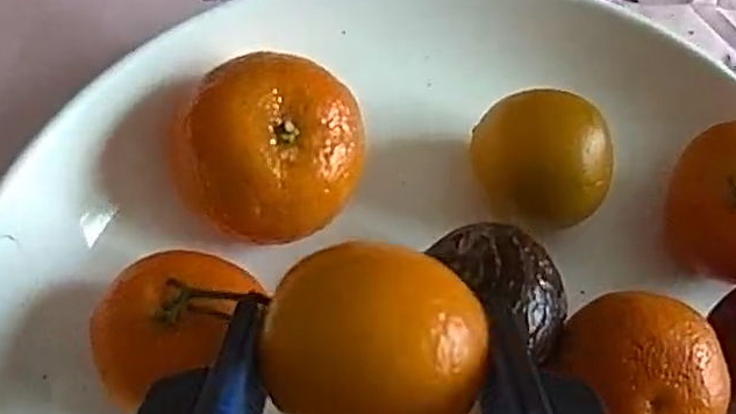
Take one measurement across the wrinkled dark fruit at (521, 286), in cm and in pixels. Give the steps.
Actual size ≈ 3.2 cm
Opposite edges: (462, 227), (563, 328)
Apparent size = √((563 - 462)² + (328 - 227)²) = 143 px
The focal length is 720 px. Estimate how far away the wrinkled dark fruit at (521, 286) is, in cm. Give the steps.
Depth = focal length · actual size / apparent size = 720 · 3.2 / 143 = 16.1 cm
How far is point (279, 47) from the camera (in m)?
0.178
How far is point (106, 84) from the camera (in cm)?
15.6
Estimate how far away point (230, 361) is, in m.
0.103
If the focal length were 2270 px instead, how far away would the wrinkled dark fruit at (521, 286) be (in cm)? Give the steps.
Depth = focal length · actual size / apparent size = 2270 · 3.2 / 143 = 50.8 cm
